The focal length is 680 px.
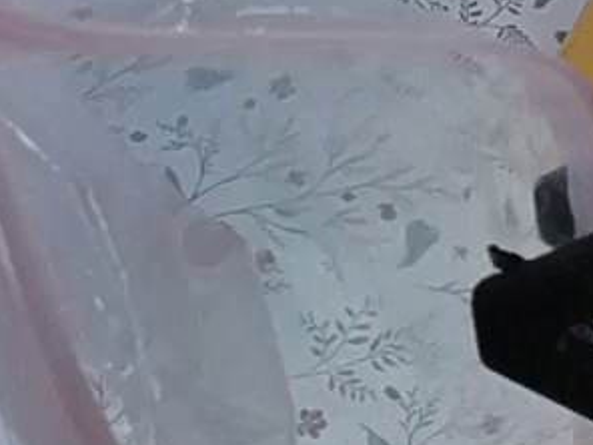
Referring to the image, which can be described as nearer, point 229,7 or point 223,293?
point 223,293

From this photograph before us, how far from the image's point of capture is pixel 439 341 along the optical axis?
37.6cm

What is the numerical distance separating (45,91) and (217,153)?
114 mm

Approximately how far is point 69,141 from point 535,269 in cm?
33.8

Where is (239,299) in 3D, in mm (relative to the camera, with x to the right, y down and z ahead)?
(-31, 42, 366)

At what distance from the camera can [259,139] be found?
0.401 metres

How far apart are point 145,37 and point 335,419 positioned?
0.257m

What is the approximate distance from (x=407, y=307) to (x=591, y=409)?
11.39 inches

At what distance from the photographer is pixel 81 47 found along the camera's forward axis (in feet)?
1.324

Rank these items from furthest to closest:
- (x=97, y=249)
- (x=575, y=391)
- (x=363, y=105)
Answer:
(x=363, y=105) → (x=97, y=249) → (x=575, y=391)

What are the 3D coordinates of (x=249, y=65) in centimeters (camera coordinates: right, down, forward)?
(-2.9, -9.7, 41.4)

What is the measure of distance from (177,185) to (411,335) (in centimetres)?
15.7

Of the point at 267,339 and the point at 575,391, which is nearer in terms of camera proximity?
the point at 575,391

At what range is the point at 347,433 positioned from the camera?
0.353m

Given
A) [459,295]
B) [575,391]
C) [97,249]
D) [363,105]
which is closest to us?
[575,391]

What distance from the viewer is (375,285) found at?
1.251 ft

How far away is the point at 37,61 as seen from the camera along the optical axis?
39.6cm

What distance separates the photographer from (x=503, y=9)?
1.498ft

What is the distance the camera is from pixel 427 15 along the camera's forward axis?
445mm

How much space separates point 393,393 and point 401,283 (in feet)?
0.206

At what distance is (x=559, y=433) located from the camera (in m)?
0.365

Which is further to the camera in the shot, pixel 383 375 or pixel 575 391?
pixel 383 375

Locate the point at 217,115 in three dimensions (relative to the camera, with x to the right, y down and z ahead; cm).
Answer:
(-4.7, -6.4, 40.2)
